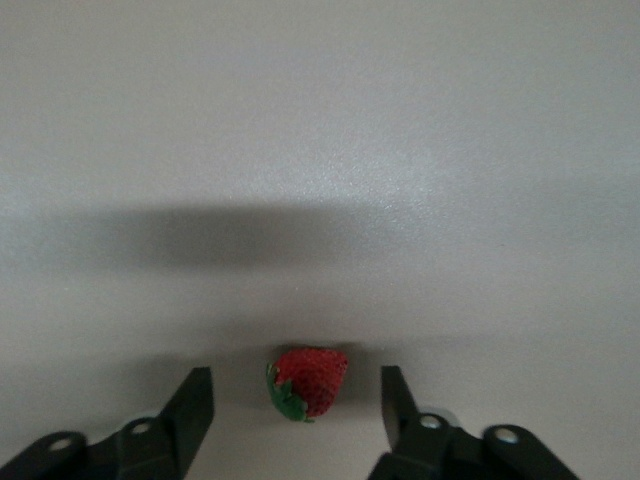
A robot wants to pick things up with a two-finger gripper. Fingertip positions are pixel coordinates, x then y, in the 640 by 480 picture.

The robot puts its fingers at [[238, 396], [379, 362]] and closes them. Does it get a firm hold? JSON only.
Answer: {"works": false, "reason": "slips"}

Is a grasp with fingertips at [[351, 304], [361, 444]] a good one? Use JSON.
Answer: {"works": false, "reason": "slips"}

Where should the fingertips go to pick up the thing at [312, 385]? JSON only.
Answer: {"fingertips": [[302, 430], [307, 325]]}

